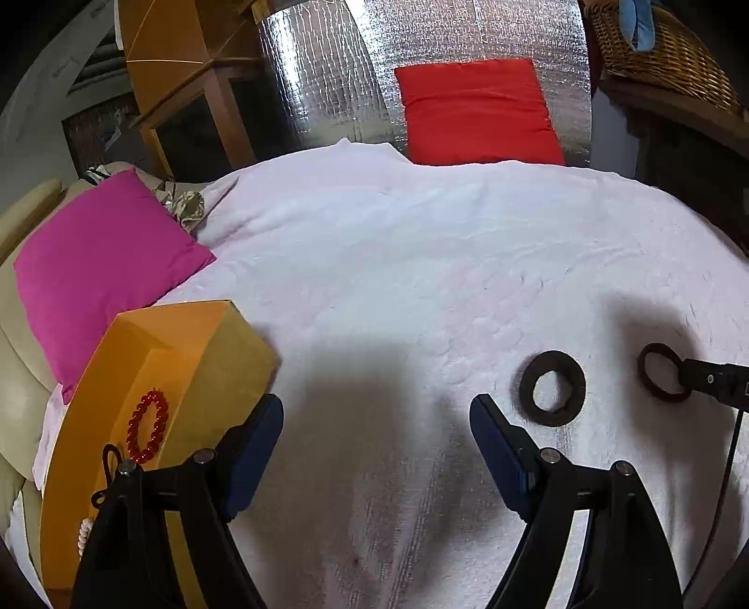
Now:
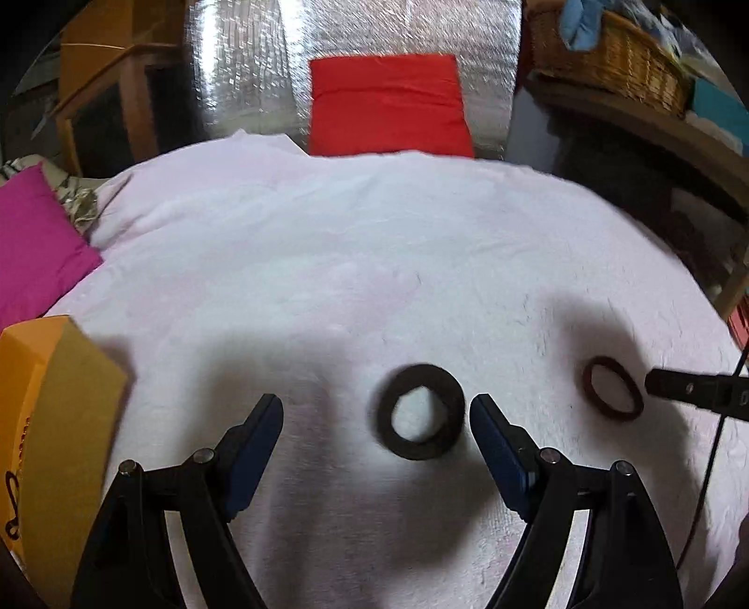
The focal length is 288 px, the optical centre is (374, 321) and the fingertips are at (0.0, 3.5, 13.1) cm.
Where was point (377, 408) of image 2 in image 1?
[519, 386]
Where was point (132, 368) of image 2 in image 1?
[277, 353]
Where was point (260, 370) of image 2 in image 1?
[413, 355]
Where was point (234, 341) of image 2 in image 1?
[384, 331]
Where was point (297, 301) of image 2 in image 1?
[439, 298]
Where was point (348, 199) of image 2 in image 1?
[466, 206]
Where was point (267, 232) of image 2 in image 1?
[396, 235]
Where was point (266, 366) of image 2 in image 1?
[417, 352]
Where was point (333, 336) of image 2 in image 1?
[475, 327]
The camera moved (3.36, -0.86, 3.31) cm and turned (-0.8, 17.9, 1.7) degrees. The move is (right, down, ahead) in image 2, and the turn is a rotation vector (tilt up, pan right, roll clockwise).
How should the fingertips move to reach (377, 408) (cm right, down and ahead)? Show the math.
Same point in image 1: (519, 386)
Lens distortion: too large to triangulate
Depth ≈ 13.7 cm
Right of the camera ≈ 0.2 cm
Down from the camera ≈ 4.3 cm
From the fingertips = (right, down, depth) - fingertips = (0.2, 4.3, 13.7) - (0.0, 3.5, 13.1) = (0.2, 0.8, 0.6) cm
Would closing now pinch that exact spot? yes
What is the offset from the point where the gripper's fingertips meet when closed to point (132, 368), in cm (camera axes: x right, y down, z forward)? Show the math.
Same point in image 1: (277, 353)
Lens distortion: too large to triangulate
Depth ≈ 15.3 cm
Right of the camera ≈ -17.7 cm
Down from the camera ≈ 3.5 cm
From the fingertips = (right, down, depth) - fingertips = (-17.7, 3.5, 15.3) - (0.0, 3.5, 13.1) = (-17.7, 0.0, 2.2) cm
Would closing now pinch that exact spot? no
